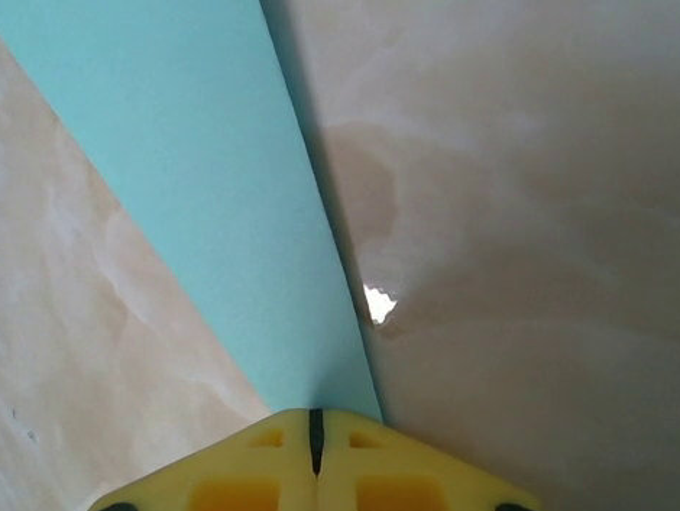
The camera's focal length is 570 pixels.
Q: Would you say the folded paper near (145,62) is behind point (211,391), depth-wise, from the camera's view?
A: No
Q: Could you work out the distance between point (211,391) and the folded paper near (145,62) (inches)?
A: 2.4 inches or so.
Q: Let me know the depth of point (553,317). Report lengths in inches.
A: I'd estimate 2.7 inches.
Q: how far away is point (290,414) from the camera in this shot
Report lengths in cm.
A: Estimated at 8.9 centimetres.
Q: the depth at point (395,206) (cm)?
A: Estimated at 7.8 centimetres.
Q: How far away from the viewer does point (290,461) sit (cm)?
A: I'd say 7.5 centimetres.
